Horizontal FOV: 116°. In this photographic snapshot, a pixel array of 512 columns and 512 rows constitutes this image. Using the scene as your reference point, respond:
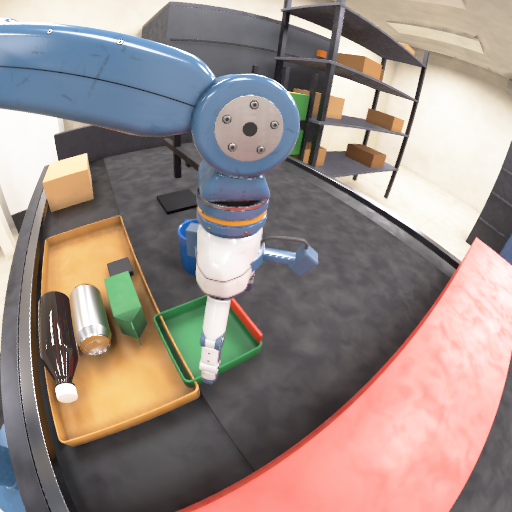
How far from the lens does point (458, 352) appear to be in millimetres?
255

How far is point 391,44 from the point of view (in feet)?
5.40

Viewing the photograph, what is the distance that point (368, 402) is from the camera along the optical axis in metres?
0.21

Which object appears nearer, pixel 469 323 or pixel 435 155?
pixel 469 323

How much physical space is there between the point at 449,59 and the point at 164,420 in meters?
6.64

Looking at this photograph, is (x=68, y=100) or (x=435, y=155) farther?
(x=435, y=155)

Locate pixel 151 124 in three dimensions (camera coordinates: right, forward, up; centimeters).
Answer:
(-6.1, 12.5, 7.7)

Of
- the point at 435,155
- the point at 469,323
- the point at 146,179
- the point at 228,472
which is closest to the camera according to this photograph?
the point at 228,472

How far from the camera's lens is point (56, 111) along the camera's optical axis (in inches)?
3.91

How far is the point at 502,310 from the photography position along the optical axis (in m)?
0.32

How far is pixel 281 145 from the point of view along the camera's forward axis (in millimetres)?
150

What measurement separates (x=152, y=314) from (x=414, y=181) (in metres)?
5.44

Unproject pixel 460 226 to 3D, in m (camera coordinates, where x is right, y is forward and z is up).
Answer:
(3.186, 3.018, 0.460)

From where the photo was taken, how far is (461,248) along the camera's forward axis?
2482 mm

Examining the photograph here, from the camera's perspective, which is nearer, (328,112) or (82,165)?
(82,165)

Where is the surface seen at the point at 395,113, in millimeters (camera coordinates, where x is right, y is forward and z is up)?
(3312, 4700, 3384)

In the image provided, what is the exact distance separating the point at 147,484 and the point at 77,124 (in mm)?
3113

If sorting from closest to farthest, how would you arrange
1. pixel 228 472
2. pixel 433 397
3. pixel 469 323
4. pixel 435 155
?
pixel 433 397
pixel 228 472
pixel 469 323
pixel 435 155

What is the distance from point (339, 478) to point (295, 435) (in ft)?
0.46

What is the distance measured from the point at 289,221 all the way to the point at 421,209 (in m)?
3.50

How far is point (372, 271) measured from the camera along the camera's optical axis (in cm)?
56.8

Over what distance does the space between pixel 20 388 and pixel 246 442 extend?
14.01 inches

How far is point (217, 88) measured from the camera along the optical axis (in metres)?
0.12
